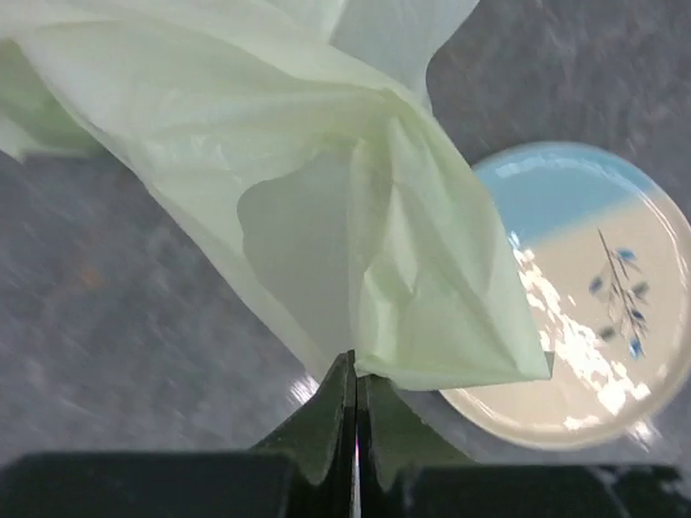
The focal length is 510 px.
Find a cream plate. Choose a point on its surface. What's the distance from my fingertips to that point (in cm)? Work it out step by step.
Where the fingertips would meet: at (357, 363), depth ≈ 14.9 cm
Cream plate: at (607, 253), depth ≈ 35.4 cm
Forward = object depth − fingertip depth = 35.4 − 14.9 = 20.5 cm
Right of the fingertips ≈ 17.3 cm
Down from the fingertips ≈ -5.1 cm
Straight-line distance = √(forward² + right² + down²) = √(20.5² + 17.3² + (-5.1)²) = 27.3 cm
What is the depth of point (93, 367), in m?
0.358
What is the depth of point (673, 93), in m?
0.363
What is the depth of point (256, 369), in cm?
35.9
